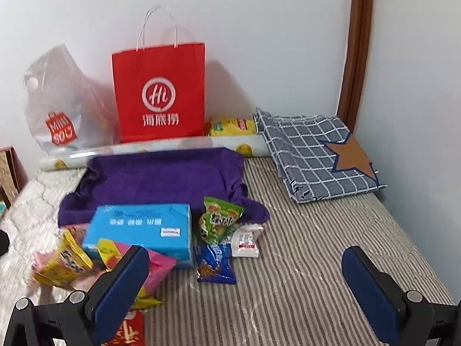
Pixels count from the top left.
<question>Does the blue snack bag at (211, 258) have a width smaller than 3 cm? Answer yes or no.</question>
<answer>No</answer>
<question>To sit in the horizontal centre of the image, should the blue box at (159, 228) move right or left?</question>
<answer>right</answer>
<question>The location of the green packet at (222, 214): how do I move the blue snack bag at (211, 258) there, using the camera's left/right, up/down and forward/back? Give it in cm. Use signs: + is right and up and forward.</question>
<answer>(1.2, 5.7, 3.5)</answer>
